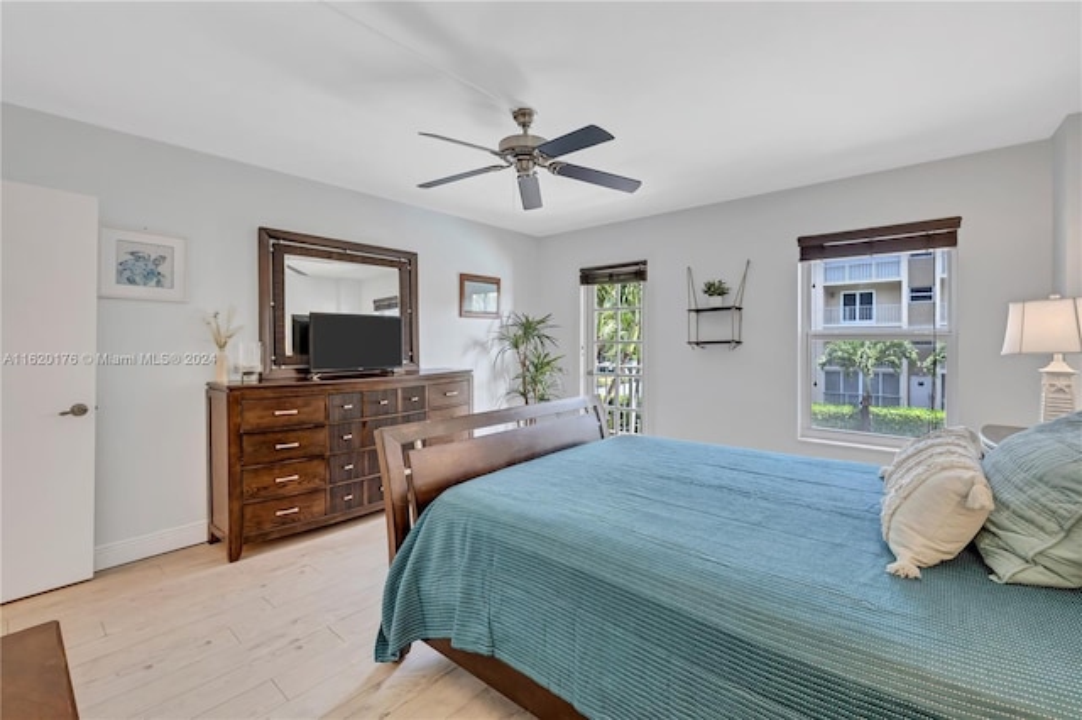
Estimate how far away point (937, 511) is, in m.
1.248
